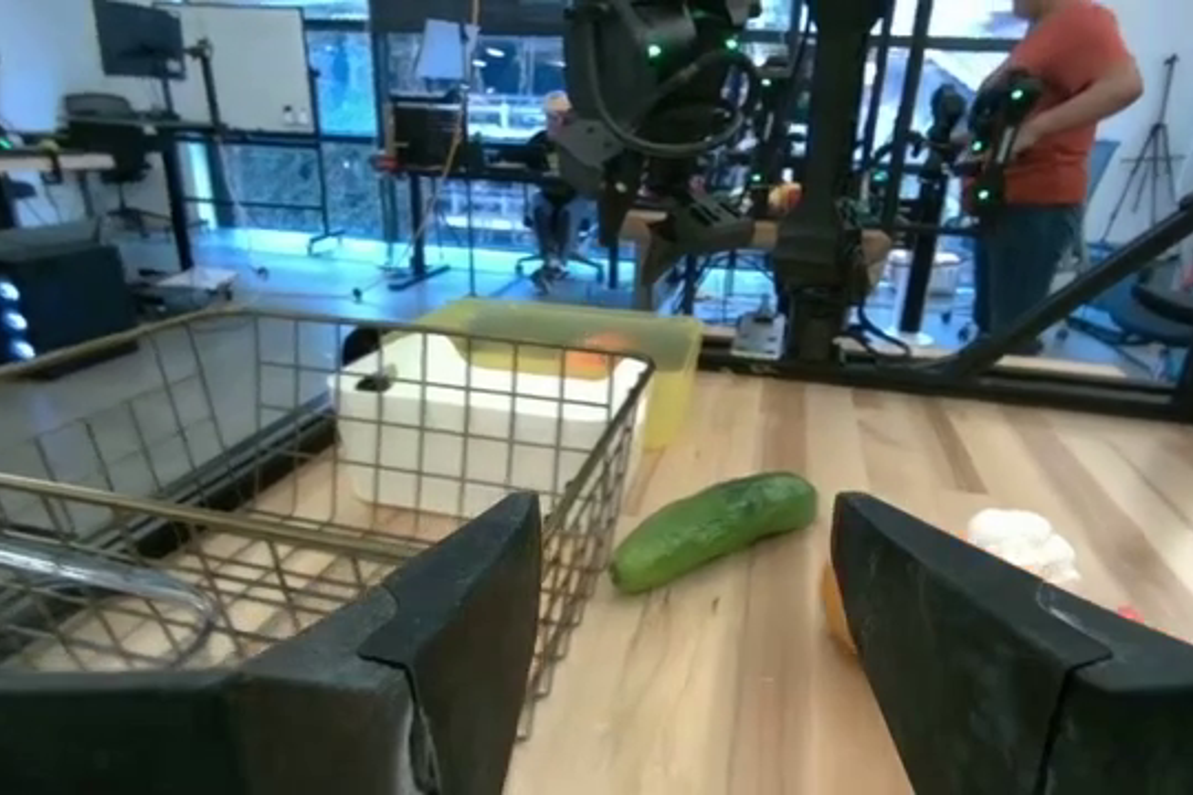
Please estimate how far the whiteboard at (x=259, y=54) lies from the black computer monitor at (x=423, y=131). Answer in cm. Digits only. 125.8
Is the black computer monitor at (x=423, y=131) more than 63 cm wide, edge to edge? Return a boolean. False
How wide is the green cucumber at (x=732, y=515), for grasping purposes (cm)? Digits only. 3.8
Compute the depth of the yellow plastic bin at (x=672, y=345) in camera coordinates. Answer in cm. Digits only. 70.6
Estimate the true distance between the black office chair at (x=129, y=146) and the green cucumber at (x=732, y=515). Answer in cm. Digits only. 385.2
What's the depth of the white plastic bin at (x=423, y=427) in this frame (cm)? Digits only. 43.0
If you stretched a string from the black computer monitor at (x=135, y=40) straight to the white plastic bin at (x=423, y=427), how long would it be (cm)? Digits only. 367.2
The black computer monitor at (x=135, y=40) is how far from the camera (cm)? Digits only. 307.4
